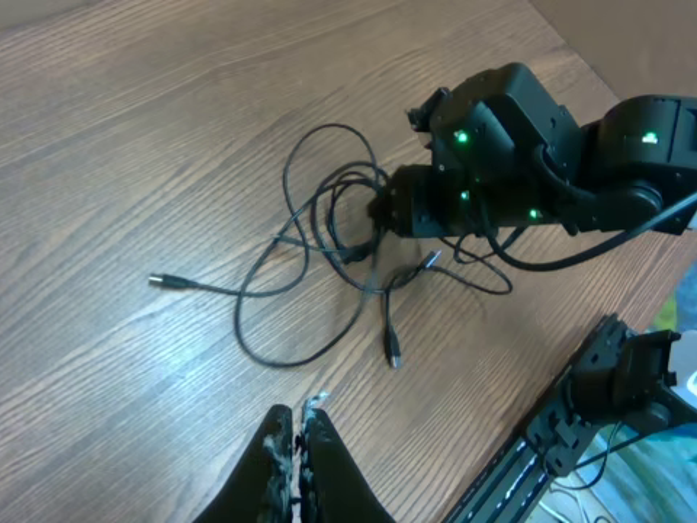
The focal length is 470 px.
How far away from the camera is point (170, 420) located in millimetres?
442

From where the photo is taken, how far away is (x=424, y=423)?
1.782ft

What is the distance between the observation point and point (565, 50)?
926mm

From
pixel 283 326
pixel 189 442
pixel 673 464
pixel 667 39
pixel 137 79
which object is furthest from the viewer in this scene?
pixel 673 464

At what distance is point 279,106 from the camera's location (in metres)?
0.63

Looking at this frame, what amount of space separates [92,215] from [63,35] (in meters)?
0.25

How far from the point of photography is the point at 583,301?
703 millimetres

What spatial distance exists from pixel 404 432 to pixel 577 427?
0.713 ft

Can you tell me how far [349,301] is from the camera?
56.2 cm

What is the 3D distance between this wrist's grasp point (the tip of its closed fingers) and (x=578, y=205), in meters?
0.29

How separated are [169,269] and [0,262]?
161 mm

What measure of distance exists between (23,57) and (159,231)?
0.884 feet

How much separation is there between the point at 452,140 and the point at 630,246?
58.3 centimetres

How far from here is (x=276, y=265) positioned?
54.3 centimetres

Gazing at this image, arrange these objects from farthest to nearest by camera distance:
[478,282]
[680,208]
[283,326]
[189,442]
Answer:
[478,282] > [283,326] > [189,442] > [680,208]

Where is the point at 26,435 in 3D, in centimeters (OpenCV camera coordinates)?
(-28.7, 15.5, 39.2)

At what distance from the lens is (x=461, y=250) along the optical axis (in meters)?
0.65

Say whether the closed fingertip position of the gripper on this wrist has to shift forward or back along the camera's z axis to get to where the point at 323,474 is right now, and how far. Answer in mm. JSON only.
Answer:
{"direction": "back", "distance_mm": 29}

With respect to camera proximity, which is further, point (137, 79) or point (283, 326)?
point (137, 79)

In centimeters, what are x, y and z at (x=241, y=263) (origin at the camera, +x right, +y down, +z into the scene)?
(-12.2, 0.2, 52.8)

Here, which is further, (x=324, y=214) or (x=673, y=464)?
(x=673, y=464)

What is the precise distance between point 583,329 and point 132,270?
0.59 metres

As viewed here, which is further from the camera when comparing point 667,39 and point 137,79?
point 667,39

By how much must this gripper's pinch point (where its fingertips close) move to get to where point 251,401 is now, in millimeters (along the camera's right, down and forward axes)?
(-90, 110, 384)

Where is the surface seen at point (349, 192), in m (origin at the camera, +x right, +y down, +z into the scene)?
(-0.001, -0.090, 0.619)

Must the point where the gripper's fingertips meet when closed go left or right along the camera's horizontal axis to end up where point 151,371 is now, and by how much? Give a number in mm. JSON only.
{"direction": "left", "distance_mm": 185}

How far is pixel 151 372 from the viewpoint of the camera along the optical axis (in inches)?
17.74
